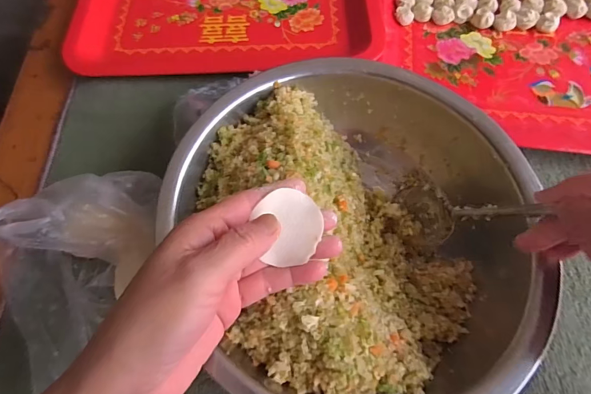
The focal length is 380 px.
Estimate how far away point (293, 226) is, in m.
0.230
